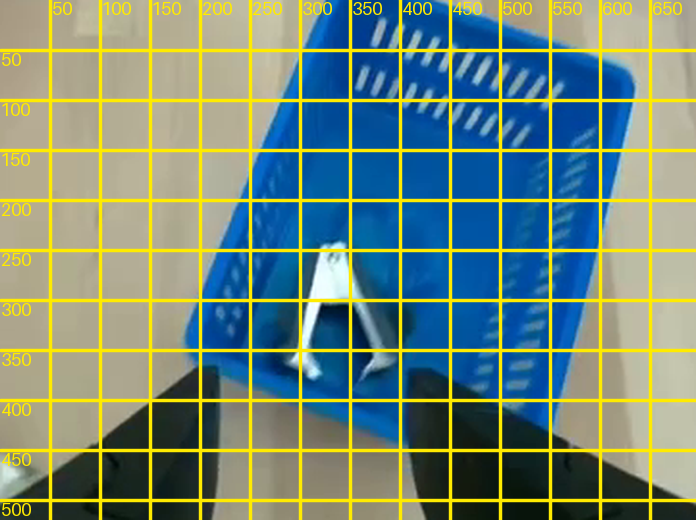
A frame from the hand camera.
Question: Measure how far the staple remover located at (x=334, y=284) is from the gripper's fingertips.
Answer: 13.4 centimetres.

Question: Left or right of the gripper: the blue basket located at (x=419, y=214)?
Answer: Right.

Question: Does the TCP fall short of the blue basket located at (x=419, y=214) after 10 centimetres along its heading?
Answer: Yes.

